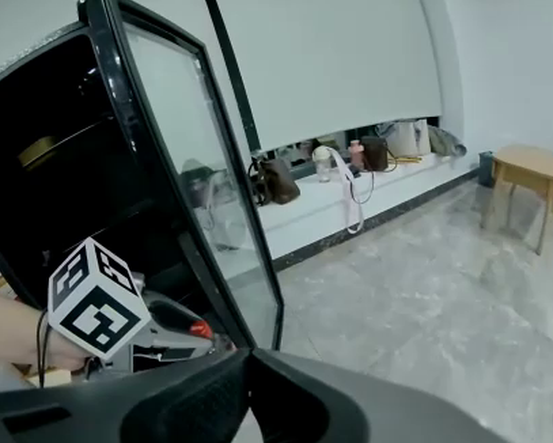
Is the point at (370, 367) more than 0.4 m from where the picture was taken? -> Yes
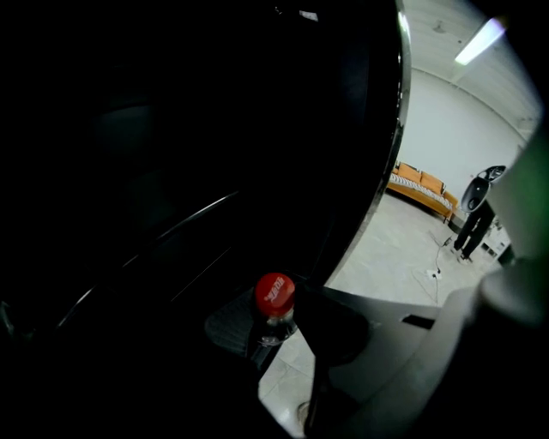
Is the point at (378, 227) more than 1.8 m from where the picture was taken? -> No
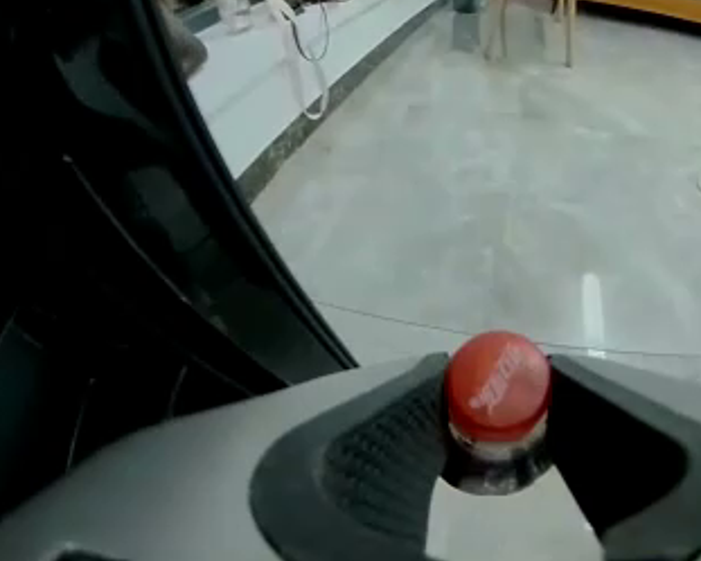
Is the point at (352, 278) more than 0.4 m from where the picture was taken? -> Yes
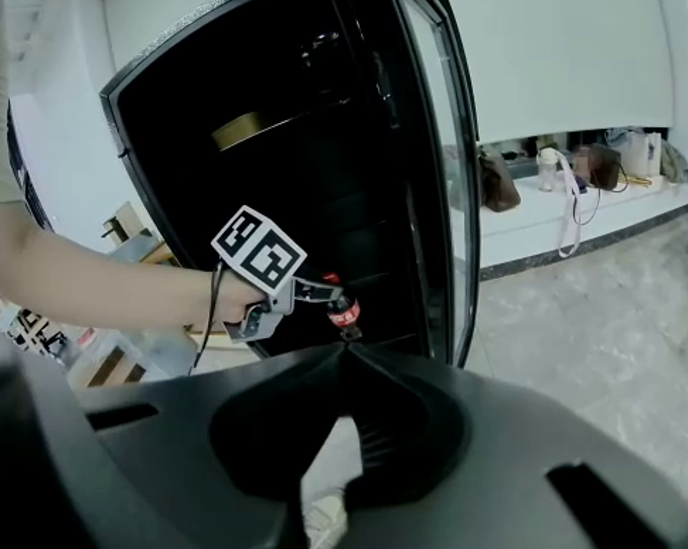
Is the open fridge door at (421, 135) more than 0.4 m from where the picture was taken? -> No
